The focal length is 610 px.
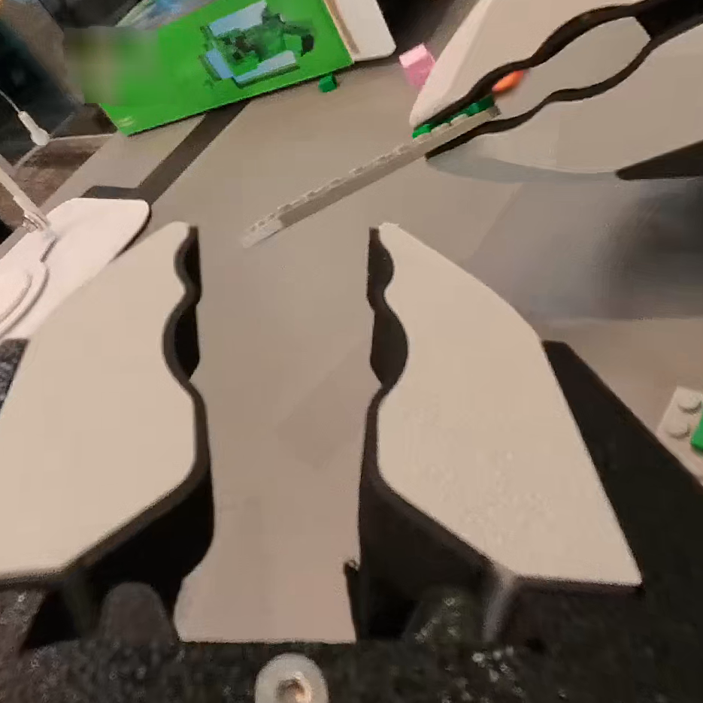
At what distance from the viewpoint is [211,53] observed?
41.3 centimetres

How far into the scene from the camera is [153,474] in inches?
2.85

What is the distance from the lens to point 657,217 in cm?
21.1

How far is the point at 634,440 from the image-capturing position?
3.32 inches

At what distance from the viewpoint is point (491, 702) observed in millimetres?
55

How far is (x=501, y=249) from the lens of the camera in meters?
0.233

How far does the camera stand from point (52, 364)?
85 mm

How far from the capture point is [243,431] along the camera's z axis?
0.236 meters
